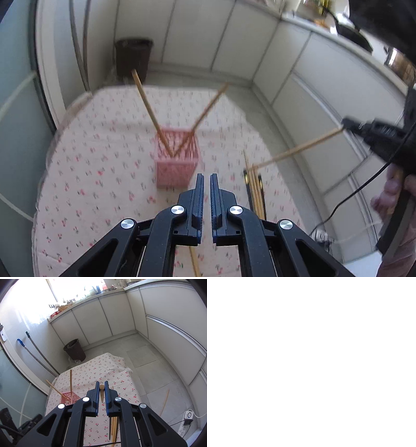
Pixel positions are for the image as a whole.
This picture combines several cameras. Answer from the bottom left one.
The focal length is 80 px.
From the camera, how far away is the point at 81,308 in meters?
0.884

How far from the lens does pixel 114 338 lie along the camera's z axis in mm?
1262

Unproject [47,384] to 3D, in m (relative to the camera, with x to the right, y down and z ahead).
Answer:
(-0.571, 0.209, 0.676)

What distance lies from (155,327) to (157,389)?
1.898 ft

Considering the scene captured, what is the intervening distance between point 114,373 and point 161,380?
0.459 metres

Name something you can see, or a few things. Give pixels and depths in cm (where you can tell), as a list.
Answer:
- wooden chopstick [101,393]: 11.8 cm
- brown bin [75,351]: 102.7 cm
- power strip [182,429]

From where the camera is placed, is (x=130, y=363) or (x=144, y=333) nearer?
(x=130, y=363)

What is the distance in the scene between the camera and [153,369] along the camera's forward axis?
649mm

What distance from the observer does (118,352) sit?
1.017m

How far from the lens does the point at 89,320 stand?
3.348 ft

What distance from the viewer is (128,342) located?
110.0 centimetres

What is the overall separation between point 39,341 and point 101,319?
89.4 cm

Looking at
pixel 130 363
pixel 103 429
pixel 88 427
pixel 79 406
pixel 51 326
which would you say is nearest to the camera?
pixel 79 406

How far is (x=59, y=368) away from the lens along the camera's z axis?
0.954 metres

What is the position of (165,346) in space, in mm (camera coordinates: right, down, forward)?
(586, -164, 559)

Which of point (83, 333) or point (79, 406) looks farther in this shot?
point (83, 333)

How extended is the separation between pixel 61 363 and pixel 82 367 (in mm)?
618

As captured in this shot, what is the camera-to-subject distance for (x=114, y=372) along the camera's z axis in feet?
1.526
